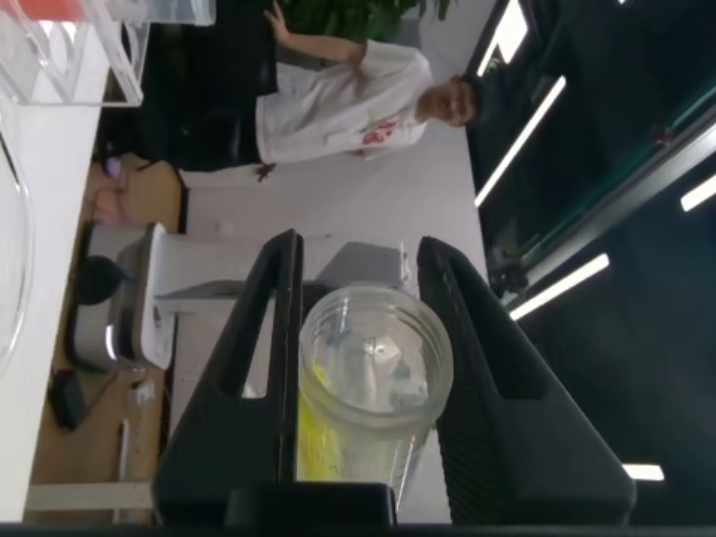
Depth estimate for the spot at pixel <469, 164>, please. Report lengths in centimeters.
377.7 cm
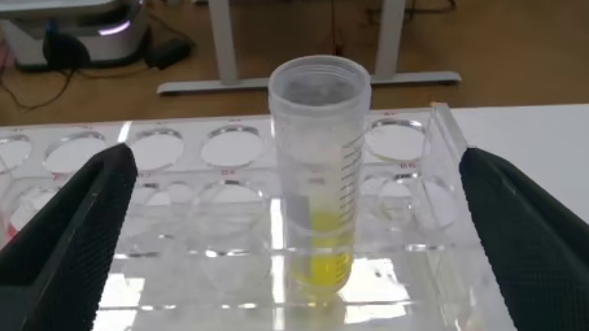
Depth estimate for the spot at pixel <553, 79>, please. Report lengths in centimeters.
168.1 cm
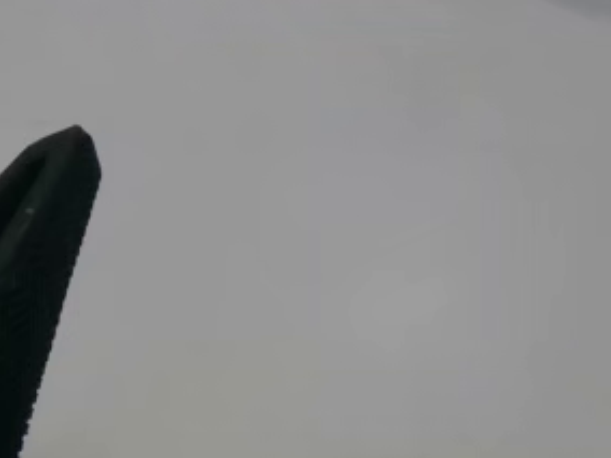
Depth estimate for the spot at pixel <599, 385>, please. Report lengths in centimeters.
26.1 cm
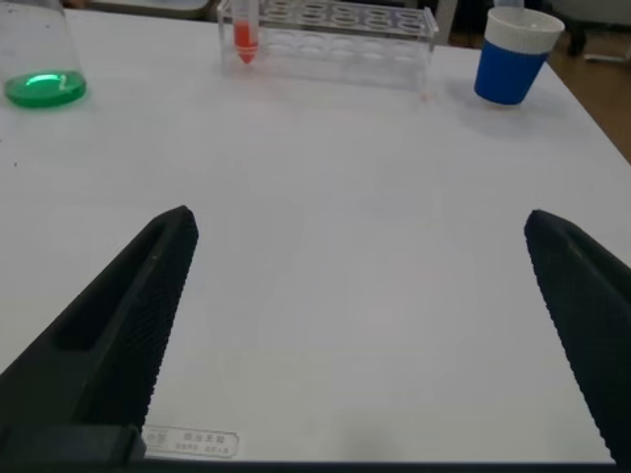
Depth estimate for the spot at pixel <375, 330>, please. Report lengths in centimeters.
26.7 cm
